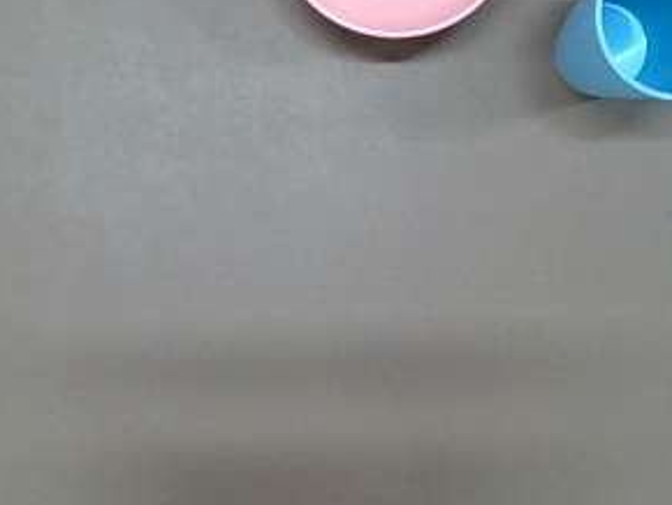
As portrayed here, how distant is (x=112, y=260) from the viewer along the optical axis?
1.759 feet

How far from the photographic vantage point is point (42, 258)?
0.533m

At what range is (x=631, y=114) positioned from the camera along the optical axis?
1.821 feet

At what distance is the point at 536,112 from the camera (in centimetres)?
55.1

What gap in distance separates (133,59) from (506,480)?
344 millimetres

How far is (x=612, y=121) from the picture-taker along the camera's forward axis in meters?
0.554

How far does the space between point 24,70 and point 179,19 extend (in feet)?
0.321

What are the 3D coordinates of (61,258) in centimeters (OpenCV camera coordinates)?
(-16.7, 0.3, 53.4)

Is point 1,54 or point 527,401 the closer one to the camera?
point 1,54

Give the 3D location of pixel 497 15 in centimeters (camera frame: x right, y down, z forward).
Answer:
(9.4, -14.0, 54.6)

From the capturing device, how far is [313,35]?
0.539 m

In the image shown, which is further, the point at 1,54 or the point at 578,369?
the point at 578,369

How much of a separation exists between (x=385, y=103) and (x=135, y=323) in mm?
201

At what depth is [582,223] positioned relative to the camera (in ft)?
1.825

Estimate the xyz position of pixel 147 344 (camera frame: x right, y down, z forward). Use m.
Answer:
(-0.116, 0.056, 0.540)

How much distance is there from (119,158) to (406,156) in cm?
17.2

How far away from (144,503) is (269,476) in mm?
80

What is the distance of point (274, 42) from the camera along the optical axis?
1.763 ft

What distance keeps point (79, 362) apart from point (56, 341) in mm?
19

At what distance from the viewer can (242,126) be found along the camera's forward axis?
1.766ft
